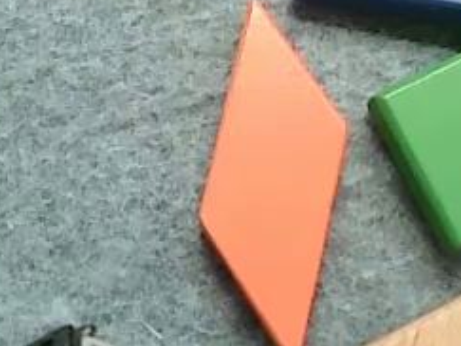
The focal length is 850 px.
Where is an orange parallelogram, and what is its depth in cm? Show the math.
Position in the image: (279, 151)
Opposite edges: (208, 167), (334, 196)
Span in the image = √((334 − 208)² + (196 − 167)²) = 129 px
Physical span ≈ 2.5 cm
Distance = focal length × physical span / span in the image = 850 × 2.5 / 129 = 16.5 cm
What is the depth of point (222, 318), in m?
0.177
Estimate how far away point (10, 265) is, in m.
0.182
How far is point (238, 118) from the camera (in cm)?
17.3
